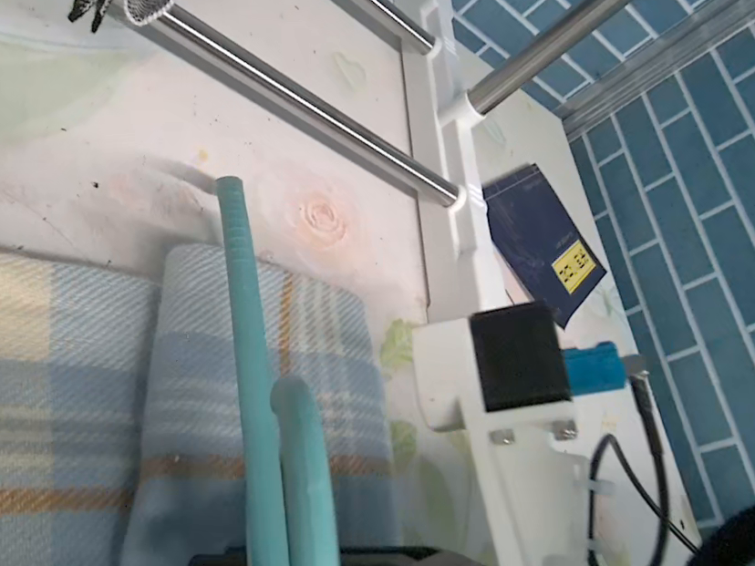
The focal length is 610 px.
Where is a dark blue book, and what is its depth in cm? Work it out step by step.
Location: (536, 235)
Edge pixels: (499, 179), (580, 303)
Size in the image = √((580 − 499)² + (303 − 179)²) = 148 px
Real size ≈ 13.2 cm
Distance = focal length × real size / size in the image = 610 × 13.2 / 148 = 54.4 cm
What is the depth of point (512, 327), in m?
0.173
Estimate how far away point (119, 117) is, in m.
0.317
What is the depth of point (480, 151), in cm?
59.2
